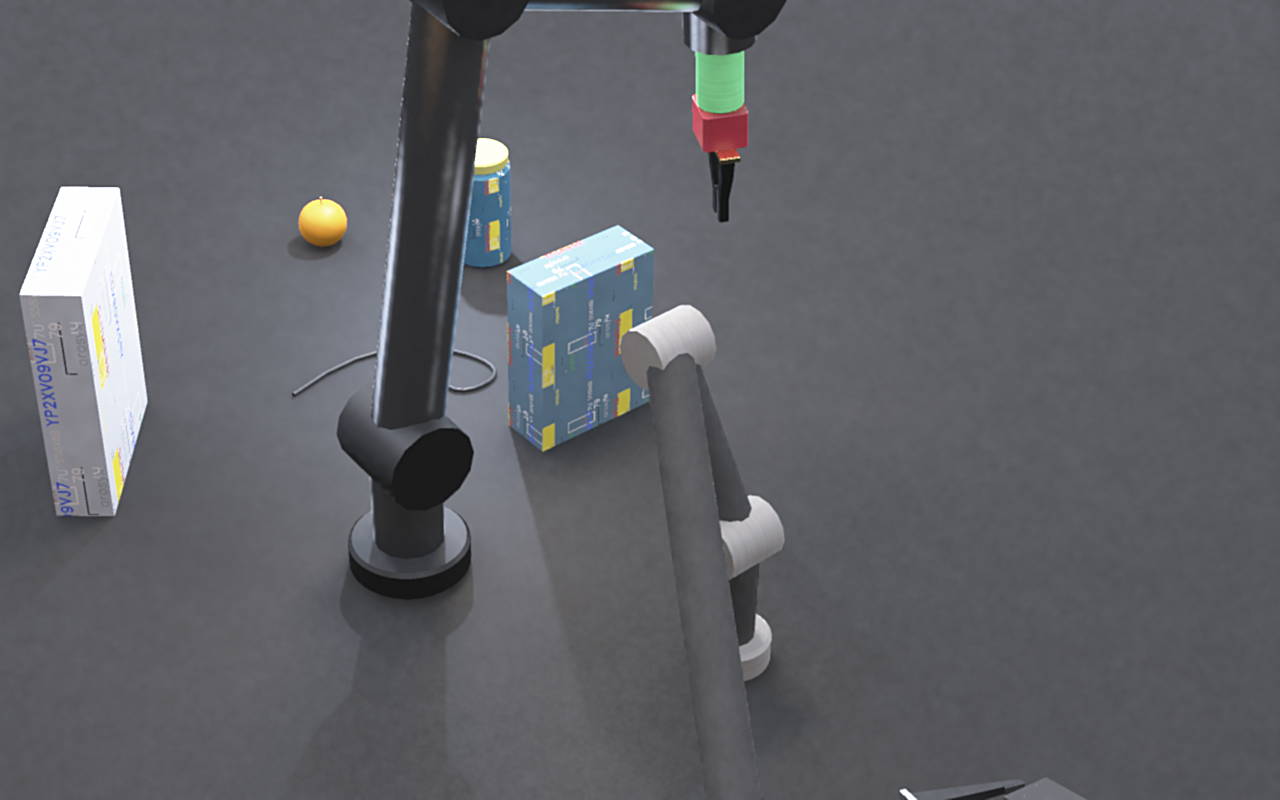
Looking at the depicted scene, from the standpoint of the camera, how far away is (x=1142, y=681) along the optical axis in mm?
2191

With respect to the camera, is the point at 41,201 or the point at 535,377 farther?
the point at 41,201

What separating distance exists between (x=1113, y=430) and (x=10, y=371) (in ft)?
4.155

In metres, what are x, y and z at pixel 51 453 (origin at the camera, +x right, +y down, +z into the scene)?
(-0.611, 0.056, 2.305)

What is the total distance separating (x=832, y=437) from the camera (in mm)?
2500

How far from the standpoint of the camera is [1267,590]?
2.307 m

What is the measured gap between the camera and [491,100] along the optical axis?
310.9 centimetres

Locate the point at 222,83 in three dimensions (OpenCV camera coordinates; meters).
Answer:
(-0.588, -0.446, 3.129)

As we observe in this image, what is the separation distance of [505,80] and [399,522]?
1091mm

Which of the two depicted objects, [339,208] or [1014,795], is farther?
[339,208]

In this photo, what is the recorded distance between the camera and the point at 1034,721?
2.143 meters

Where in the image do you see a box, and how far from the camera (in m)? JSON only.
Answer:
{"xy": [575, 335], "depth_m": 2.406}

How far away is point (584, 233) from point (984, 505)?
69.6cm

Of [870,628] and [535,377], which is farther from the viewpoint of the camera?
[535,377]

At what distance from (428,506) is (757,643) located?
353mm

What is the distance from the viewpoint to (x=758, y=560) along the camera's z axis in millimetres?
2103

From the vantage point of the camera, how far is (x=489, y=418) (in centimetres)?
251.2

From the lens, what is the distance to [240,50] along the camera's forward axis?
321.0cm
